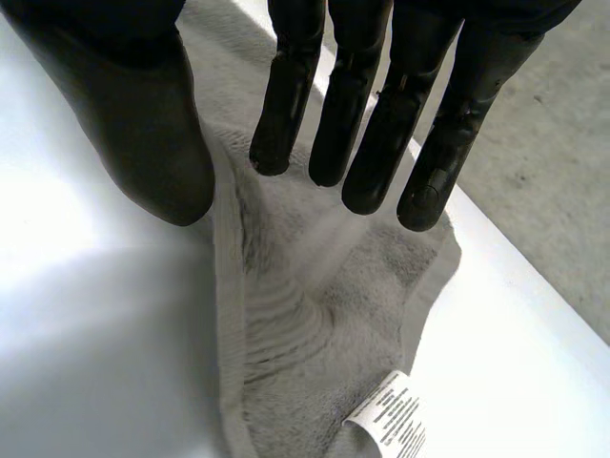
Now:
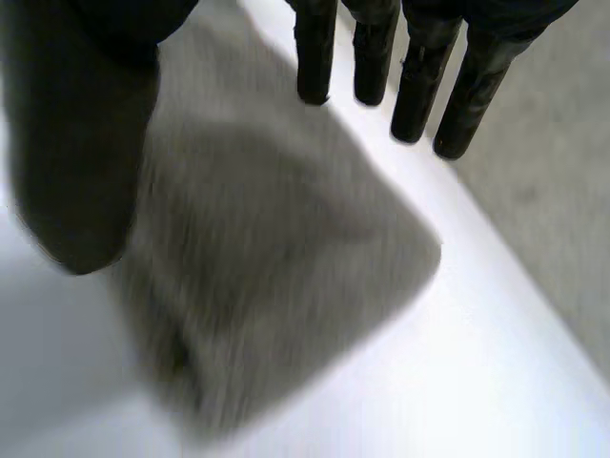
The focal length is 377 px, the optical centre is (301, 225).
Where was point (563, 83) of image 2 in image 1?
[567, 113]
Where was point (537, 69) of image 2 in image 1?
[537, 100]
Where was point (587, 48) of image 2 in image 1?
[587, 77]
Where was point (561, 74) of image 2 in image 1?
[564, 104]
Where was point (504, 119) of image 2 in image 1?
[510, 152]
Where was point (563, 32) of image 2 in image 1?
[560, 64]
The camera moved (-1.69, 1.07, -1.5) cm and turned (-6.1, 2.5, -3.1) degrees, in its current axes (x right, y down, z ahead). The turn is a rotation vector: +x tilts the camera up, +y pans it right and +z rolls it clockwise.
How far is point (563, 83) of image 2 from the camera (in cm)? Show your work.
Match in image 1: (567, 113)
Lens distortion: small
Corrected for the turn = (567, 113) rotated by (6.1, -2.5, 3.1) degrees = (559, 86)
Parallax in x = 559 − 563 = -4 px, too small to triangulate
Estimated depth ≈ 54.1 cm
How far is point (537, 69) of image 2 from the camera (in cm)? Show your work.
Match in image 1: (537, 100)
Lens distortion: small
Corrected for the turn = (537, 100) rotated by (6.1, -2.5, 3.1) degrees = (531, 71)
Parallax in x = 531 − 537 = -6 px, too small to triangulate
Estimated depth ≈ 55.5 cm
